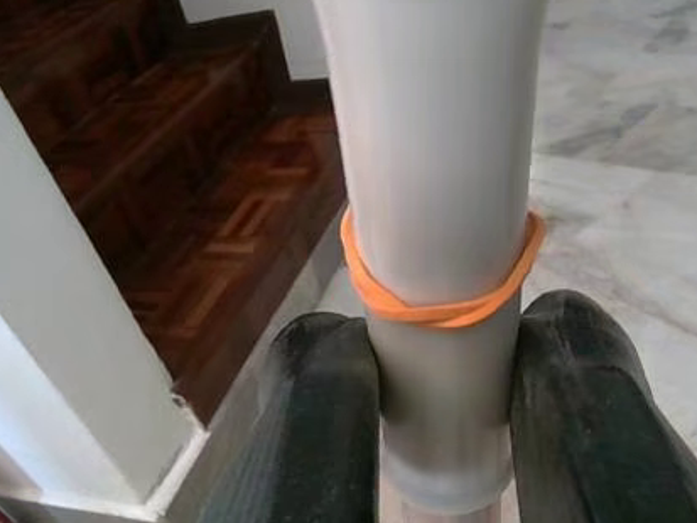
Operator: Please report the distance between the lens and the pale broom handle seen at (436, 233).
Robot: That's 7.2 centimeters.
Operator: Now find how far point (394, 132) is from point (367, 120).
Robot: 0.3 centimeters
Operator: Please verify whether the lens is less than 20 centimeters from point (468, 436).
Robot: yes
Operator: Of the two, point (672, 350) and point (394, 132), which is closest to the camera?
Robot: Point (394, 132) is in front.
Operator: How far from point (113, 422) is the pale broom handle seen at (436, 233)?
Robot: I get 93.7 centimeters.
Operator: Please compute the straight-line distance between point (468, 436) and point (672, 350).
Robot: About 112.0 centimeters apart.
